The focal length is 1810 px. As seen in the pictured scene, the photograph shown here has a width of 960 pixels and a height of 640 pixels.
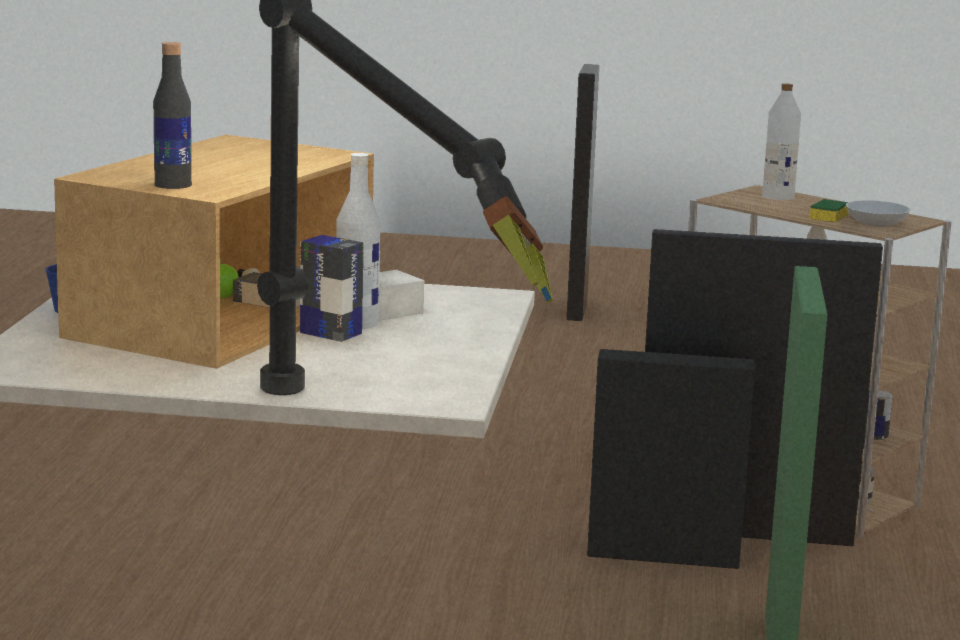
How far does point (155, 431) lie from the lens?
5342 mm

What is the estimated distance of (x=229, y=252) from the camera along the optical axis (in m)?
3.446

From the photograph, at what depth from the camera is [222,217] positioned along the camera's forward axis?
3427 mm

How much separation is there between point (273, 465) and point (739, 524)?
1379 millimetres

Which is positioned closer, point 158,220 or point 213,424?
point 158,220

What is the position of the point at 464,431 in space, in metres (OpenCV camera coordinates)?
(-0.023, 0.168, 2.718)

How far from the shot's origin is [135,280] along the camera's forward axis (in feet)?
9.637

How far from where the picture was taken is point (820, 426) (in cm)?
460.3

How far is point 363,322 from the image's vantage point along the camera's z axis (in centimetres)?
314.9

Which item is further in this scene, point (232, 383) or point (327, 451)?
point (327, 451)

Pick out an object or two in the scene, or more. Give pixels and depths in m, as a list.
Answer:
- bottle [172,124]: 2.892 m

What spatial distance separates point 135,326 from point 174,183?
0.804ft

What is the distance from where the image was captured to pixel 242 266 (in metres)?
3.441

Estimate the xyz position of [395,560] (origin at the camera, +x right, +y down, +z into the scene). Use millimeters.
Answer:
(-210, 598, 4498)

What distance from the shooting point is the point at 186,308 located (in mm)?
2905

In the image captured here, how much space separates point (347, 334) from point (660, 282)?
1.626 metres

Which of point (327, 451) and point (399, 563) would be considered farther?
point (327, 451)

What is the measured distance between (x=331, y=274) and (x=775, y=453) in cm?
192.7
